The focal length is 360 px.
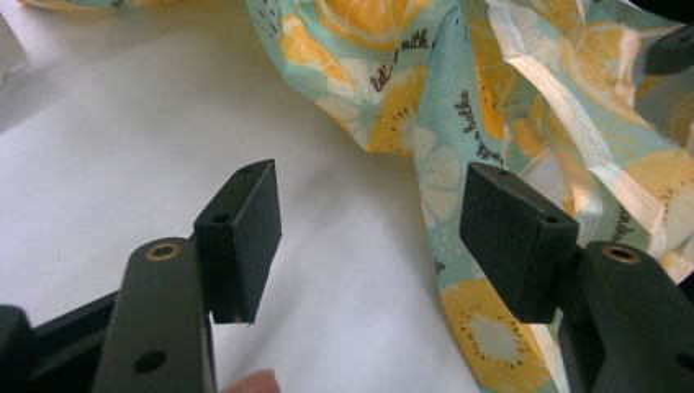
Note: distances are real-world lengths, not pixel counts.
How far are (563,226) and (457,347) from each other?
3.67 inches

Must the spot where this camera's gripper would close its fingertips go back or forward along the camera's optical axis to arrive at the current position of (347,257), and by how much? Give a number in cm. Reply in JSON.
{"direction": "forward", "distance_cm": 4.9}

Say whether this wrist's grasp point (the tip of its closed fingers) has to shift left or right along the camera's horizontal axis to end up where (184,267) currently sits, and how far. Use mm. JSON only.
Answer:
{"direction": "left", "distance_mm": 36}

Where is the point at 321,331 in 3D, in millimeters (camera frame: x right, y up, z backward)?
(-10, -53, -140)

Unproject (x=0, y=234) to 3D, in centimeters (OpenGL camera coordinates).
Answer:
(-12.5, -1.4, -12.8)

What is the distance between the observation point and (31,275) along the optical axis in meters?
0.12

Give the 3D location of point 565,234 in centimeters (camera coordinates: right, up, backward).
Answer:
(4.7, -0.8, -7.7)

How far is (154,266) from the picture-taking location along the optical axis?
6.7 centimetres

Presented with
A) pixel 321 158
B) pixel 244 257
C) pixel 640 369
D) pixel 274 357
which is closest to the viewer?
pixel 640 369

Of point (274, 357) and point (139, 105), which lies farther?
point (139, 105)

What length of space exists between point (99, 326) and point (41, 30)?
0.589ft

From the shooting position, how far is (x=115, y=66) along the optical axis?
6.75 inches

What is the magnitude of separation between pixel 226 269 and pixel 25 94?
152 millimetres

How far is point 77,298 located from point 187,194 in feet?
0.17

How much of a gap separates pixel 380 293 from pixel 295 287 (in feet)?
0.12

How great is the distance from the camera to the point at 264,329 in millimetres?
135

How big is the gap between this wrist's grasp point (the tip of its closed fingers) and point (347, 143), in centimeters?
8.1

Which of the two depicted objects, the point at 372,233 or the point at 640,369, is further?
the point at 372,233

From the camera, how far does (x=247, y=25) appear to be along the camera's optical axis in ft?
0.68

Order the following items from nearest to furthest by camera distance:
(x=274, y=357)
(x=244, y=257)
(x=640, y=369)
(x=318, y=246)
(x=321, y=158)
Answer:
(x=640, y=369) → (x=244, y=257) → (x=274, y=357) → (x=318, y=246) → (x=321, y=158)

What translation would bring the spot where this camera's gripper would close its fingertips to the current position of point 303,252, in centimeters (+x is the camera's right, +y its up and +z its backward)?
(-2.3, -2.9, -4.5)

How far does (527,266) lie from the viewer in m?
0.08

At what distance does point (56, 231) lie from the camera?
0.13 meters

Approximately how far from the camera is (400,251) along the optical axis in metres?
0.17

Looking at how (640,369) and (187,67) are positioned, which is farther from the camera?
(187,67)

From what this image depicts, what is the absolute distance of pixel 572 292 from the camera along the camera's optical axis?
7.5cm

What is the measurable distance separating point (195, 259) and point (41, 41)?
0.569ft
